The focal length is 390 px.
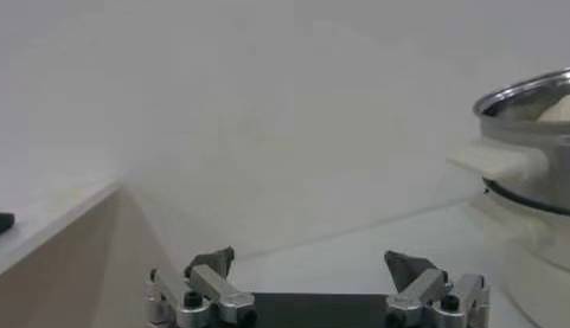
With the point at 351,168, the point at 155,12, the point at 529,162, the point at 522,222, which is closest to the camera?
the point at 529,162

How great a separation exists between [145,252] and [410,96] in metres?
0.539

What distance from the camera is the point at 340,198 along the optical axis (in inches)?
26.82

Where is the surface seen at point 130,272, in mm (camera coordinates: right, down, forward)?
(-282, 199, 721)

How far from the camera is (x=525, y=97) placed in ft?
1.423

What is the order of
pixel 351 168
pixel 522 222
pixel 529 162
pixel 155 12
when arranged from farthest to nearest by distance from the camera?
pixel 351 168 > pixel 155 12 > pixel 522 222 > pixel 529 162

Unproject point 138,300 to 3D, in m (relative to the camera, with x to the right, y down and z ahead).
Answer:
(-0.275, 0.255, 0.736)

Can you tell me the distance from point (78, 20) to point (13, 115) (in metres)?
0.194

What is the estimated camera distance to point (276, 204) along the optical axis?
0.685m

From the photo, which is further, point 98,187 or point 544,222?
point 98,187

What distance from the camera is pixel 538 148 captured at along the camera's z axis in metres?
0.298

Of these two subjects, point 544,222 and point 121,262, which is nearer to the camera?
point 544,222

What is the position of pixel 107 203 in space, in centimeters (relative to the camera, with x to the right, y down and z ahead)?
(-30.9, 6.8, 68.4)

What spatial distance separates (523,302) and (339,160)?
348 millimetres

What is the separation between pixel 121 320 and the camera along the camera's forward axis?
747 mm

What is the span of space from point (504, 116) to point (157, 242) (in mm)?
582

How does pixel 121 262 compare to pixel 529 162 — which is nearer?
pixel 529 162

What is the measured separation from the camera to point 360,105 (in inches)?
25.22

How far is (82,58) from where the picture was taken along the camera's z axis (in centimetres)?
62.2

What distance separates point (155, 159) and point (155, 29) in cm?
21.0

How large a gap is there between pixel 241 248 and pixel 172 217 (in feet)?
0.437

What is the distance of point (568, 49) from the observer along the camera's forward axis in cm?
62.1

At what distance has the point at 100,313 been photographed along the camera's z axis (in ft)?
2.436
